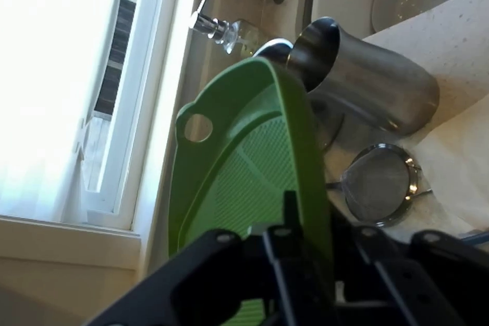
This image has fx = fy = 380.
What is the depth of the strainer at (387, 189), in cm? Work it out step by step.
True size ≈ 7.7 cm
Edges: (352, 161), (409, 207)
Apparent size = √((409 - 352)² + (207 - 161)²) = 73 px
Depth = focal length · true size / apparent size = 380 · 7.7 / 73 = 40.1 cm
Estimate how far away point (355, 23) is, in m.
0.583
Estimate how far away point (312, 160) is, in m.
0.151
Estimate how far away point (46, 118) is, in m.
0.643
